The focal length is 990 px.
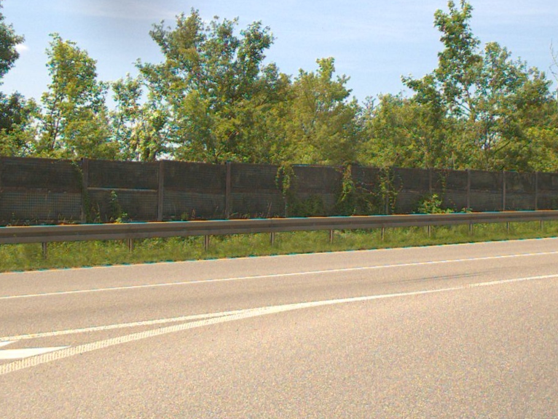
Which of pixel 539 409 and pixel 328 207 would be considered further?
pixel 328 207

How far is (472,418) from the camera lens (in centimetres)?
671

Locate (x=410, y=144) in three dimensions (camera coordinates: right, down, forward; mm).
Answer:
(5250, -2496, 39548)

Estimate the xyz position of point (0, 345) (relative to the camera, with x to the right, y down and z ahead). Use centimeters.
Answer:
(-262, 122, 949)

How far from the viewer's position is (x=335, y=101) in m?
79.3

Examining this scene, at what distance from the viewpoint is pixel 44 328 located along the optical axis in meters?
10.6

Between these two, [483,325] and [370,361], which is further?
[483,325]

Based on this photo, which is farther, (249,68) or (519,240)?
(249,68)

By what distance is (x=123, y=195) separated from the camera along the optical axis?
2208 cm

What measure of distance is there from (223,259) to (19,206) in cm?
431

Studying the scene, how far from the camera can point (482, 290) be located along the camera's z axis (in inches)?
565

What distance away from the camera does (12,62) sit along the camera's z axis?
29.7 meters

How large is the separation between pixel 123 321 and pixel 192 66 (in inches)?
813

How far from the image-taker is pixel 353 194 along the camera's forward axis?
27.3 m

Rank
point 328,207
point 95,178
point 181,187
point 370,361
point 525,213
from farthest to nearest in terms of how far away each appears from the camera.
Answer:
point 525,213
point 328,207
point 181,187
point 95,178
point 370,361

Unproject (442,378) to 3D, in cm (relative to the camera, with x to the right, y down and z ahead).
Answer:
(132, 130, 802)

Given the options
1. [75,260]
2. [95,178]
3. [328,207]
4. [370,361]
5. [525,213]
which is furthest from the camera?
[525,213]

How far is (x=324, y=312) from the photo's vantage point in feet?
38.5

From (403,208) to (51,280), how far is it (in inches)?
566

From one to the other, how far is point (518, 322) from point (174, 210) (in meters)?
13.0

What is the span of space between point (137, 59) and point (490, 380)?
988 inches

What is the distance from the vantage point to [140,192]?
22444 mm

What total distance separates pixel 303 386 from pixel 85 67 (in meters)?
20.9
